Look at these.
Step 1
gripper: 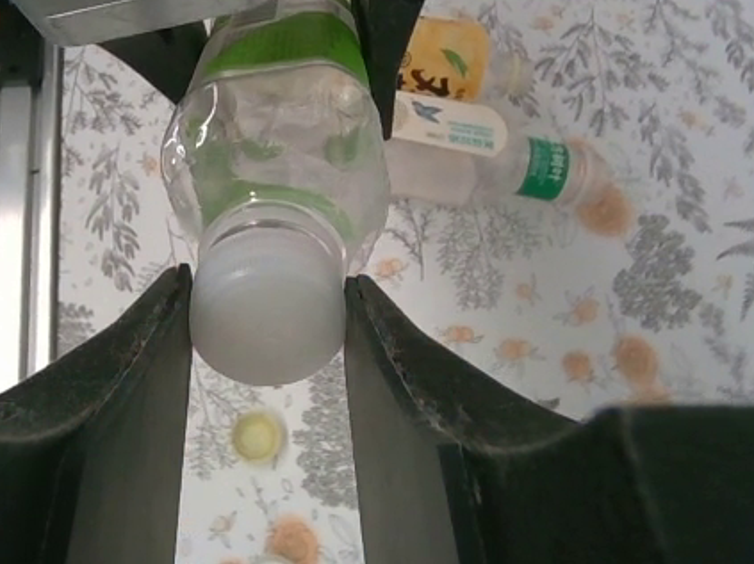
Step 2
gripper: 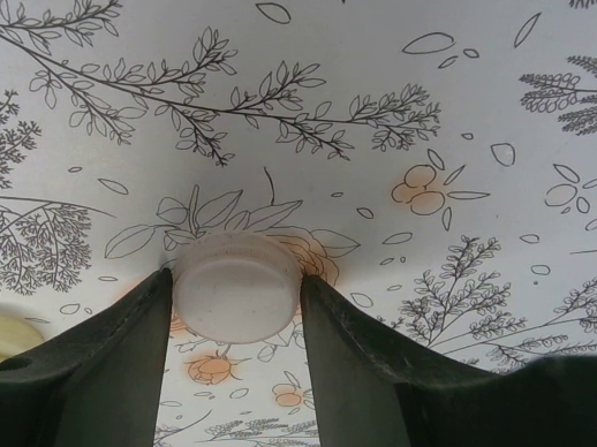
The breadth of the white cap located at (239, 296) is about 3.9cm.
